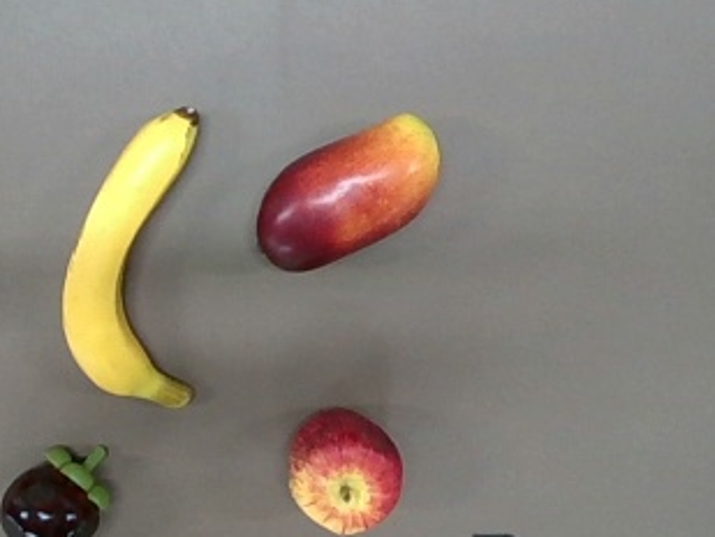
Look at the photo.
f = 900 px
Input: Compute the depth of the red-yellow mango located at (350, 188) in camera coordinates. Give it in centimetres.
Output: About 51 centimetres
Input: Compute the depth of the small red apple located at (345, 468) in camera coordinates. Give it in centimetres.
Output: About 53 centimetres
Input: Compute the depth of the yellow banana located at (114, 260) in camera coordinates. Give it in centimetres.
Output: About 54 centimetres
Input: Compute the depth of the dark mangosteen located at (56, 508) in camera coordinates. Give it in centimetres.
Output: About 55 centimetres
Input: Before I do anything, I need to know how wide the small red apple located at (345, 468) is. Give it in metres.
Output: About 0.07 metres
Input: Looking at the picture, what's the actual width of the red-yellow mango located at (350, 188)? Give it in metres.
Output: About 0.06 metres
